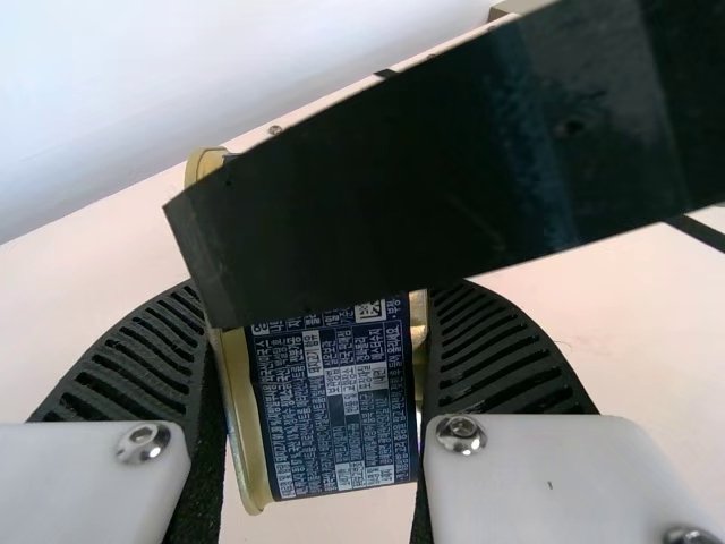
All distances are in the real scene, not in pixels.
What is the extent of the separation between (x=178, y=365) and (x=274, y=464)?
0.034 meters

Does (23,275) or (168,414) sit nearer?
(168,414)

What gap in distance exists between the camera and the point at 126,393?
0.081 metres

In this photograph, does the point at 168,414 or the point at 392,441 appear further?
the point at 392,441

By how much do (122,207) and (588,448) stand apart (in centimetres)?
40.7

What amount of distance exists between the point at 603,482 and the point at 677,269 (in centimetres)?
36.8

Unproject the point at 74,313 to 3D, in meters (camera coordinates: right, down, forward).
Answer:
(-0.205, 0.034, 0.311)

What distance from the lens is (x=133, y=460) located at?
64 millimetres

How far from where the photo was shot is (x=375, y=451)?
10.5cm

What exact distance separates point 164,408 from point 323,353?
3.3 cm

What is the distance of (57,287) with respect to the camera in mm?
326

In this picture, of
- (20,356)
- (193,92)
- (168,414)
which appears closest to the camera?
(168,414)

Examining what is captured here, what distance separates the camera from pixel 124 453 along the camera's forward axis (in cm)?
6.4

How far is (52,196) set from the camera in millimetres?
406

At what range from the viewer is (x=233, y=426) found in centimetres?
9.9

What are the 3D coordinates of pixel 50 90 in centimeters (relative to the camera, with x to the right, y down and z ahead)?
(-25.8, -14.5, 36.2)

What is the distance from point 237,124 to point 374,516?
424 millimetres

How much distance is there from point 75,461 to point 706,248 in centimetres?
45.2

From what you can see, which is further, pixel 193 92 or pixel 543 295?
pixel 193 92

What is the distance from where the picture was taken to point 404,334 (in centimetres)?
9.8

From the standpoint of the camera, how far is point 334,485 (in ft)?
0.347

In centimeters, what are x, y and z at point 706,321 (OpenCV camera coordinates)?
(25.3, 4.1, 32.2)

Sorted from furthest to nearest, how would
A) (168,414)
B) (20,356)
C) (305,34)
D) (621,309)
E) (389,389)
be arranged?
(305,34) > (621,309) > (20,356) > (389,389) > (168,414)
